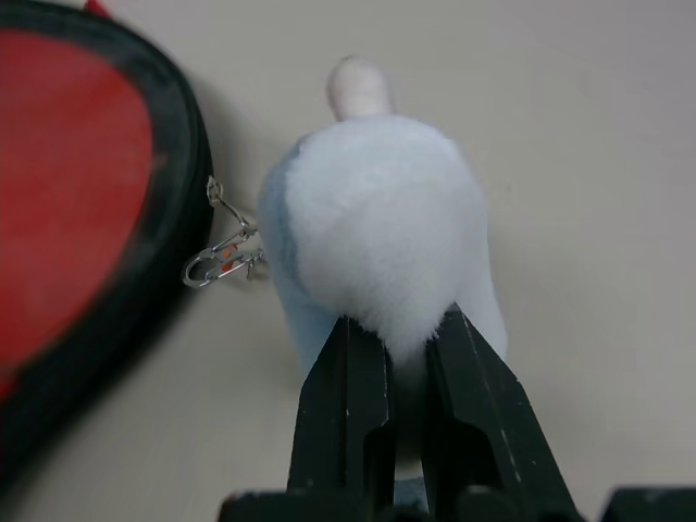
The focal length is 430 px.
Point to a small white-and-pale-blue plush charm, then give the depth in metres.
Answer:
(382, 228), 0.069 metres

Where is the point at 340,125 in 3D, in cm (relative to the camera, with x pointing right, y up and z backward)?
(0.0, 2.6, -8.2)

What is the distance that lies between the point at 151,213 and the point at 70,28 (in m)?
0.109

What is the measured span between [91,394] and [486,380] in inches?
5.33

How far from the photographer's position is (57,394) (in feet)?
0.451

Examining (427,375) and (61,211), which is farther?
(61,211)

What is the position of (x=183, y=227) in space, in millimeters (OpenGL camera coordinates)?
(-60, 12, -160)

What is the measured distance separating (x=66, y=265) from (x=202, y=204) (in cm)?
5.2

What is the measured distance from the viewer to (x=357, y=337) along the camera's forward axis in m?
0.068

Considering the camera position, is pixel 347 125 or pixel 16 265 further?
pixel 16 265

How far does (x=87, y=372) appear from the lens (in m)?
0.142

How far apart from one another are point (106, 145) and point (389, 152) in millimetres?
145

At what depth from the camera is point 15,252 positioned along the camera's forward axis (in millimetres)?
152

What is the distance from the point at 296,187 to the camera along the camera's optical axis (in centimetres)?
7.4

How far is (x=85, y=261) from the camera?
152 mm

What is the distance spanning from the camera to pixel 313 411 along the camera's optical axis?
0.207 ft

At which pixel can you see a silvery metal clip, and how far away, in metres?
(222, 261), 0.165 metres

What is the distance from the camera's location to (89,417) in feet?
0.459

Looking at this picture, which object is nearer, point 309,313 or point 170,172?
point 309,313
